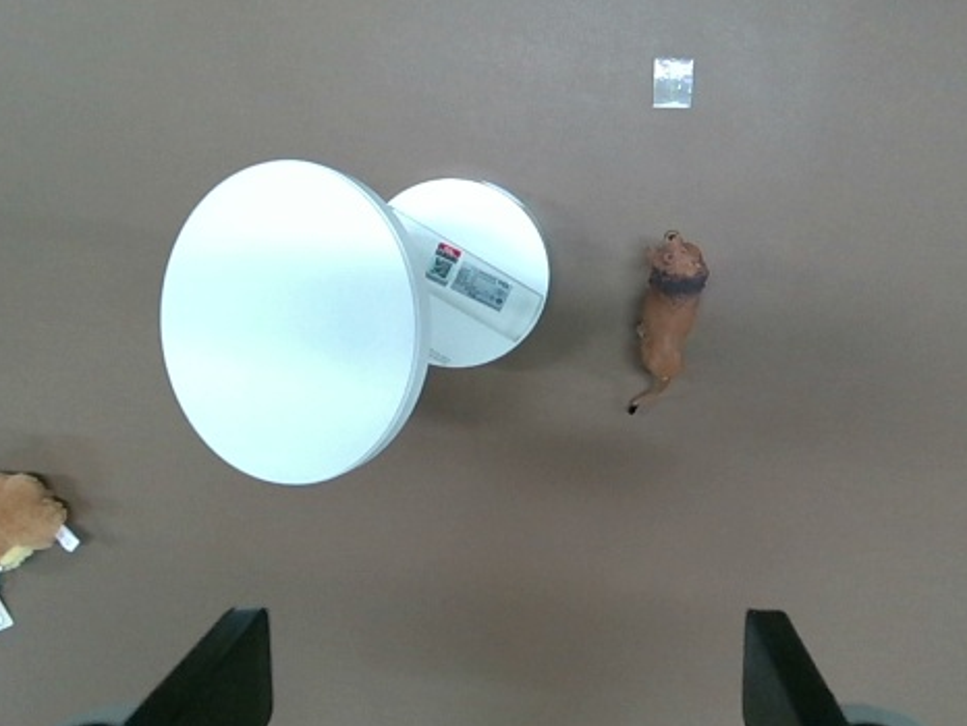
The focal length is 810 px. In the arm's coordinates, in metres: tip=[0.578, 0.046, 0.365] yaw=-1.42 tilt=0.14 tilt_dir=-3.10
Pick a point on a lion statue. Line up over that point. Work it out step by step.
Lion statue: pixel (669, 316)
Where the gripper would land: (553, 289)
Offset right in the image ≈ 0.069 m
Offset up in the image ≈ -0.006 m
Image right, in the arm's axes = (cos(yaw), sin(yaw)) = (cos(-1.42), sin(-1.42)) = (0.150, -0.989)
Image up, in the arm's axes = (-sin(yaw), cos(yaw)) = (0.989, 0.150)
Move = offset right * image right + offset up * image up = 0.069 * (0.150, -0.989) + (-0.006) * (0.989, 0.150) = (0.004, -0.069) m
Target = tip + move = (0.578, 0.046) + (0.004, -0.069) = (0.582, -0.023) m
Length of the move = sqrt(0.004^2 + (-0.069)^2) = 0.069 m
Lined up before moving (within 0.02 m)? 0.069 >= 0.02, so no
